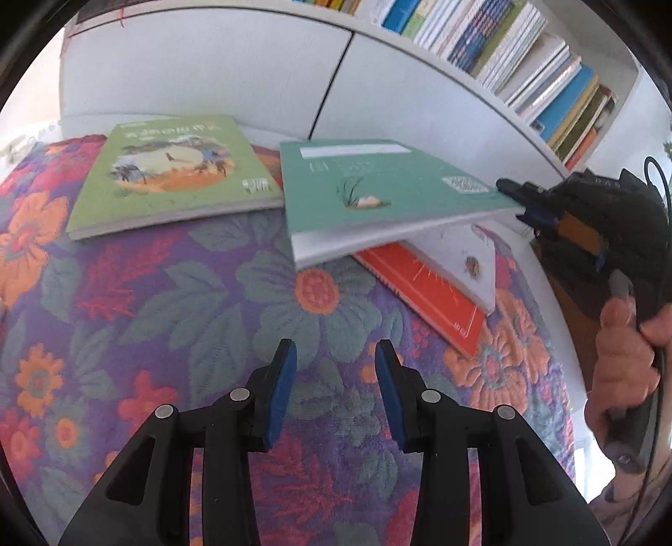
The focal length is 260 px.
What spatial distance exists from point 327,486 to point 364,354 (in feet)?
0.26

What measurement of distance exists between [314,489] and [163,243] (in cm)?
16.5

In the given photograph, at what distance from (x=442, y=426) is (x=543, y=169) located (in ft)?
1.62

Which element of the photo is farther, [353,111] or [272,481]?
[353,111]

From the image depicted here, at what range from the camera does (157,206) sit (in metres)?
0.14

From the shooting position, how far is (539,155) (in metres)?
0.30

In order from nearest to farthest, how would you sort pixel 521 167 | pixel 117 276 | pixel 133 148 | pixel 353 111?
pixel 117 276
pixel 133 148
pixel 353 111
pixel 521 167

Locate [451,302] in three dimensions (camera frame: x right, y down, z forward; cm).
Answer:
(9.6, 1.8, 19.6)

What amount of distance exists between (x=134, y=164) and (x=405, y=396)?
9.93 inches

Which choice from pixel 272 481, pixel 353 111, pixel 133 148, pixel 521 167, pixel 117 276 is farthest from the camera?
pixel 521 167

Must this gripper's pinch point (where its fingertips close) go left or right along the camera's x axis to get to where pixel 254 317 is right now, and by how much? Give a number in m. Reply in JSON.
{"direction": "left", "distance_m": 0.043}

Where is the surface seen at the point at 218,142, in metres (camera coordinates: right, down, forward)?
(-0.118, -0.140, 0.217)

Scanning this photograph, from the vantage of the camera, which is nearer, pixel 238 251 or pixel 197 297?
pixel 197 297

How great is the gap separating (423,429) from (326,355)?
8.1 cm

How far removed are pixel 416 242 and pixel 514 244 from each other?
0.31m

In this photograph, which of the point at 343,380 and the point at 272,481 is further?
the point at 343,380

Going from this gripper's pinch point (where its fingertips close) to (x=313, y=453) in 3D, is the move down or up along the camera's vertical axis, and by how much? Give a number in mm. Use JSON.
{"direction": "down", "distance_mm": 49}

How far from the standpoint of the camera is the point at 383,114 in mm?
286

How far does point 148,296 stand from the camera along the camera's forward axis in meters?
0.12

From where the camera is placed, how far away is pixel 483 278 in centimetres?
22.7

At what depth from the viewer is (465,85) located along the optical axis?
0.23 m

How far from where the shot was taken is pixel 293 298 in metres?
0.15

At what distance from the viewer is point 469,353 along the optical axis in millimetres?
174

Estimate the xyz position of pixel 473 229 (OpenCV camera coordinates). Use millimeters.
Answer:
(179, -65, 293)

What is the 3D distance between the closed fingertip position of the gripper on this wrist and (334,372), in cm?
1.6

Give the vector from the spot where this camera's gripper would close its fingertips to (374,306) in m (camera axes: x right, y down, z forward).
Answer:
(0.027, -0.017, 0.040)

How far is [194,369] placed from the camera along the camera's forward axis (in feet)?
0.35
